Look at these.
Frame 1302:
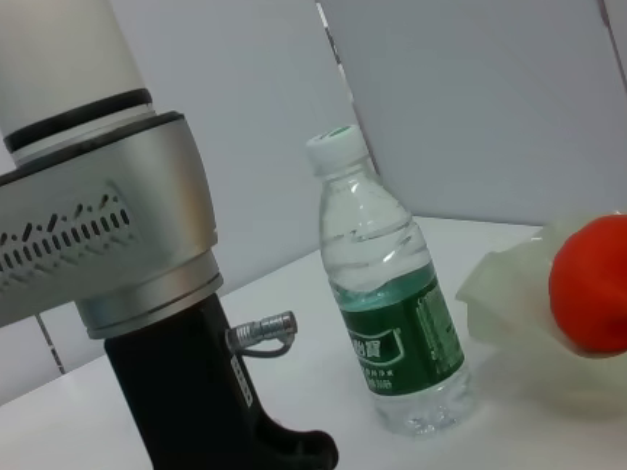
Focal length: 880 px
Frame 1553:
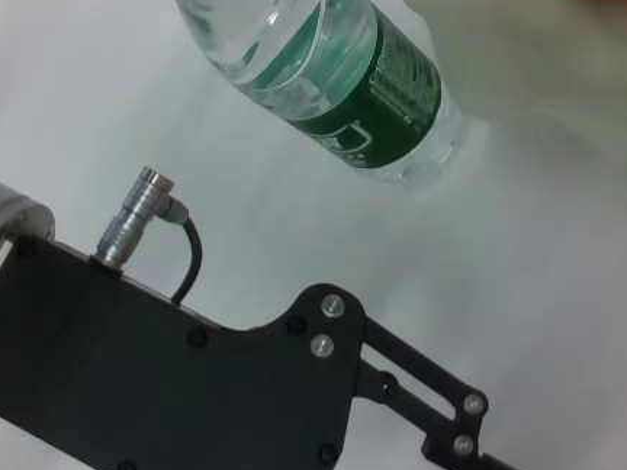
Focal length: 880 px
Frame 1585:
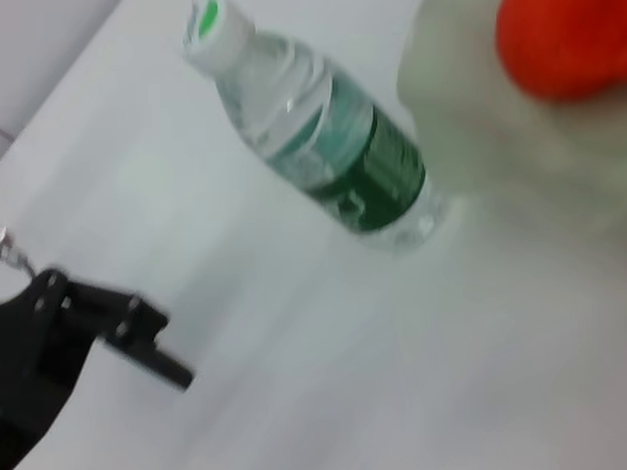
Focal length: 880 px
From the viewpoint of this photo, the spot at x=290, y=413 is 485mm away.
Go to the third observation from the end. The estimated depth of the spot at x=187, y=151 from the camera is 331mm.
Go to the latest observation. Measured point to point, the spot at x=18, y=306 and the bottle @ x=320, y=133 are 153mm apart.
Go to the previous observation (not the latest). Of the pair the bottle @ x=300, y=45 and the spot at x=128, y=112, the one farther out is the spot at x=128, y=112.
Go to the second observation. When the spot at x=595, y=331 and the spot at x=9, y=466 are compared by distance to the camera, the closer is the spot at x=595, y=331.
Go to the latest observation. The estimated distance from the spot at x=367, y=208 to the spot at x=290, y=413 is 124mm.
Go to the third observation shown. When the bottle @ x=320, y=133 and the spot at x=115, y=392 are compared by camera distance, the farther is the spot at x=115, y=392.
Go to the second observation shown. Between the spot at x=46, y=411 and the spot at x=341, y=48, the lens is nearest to the spot at x=46, y=411.
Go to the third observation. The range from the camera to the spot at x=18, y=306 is 373mm.
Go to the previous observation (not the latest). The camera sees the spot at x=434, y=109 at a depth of 371mm.
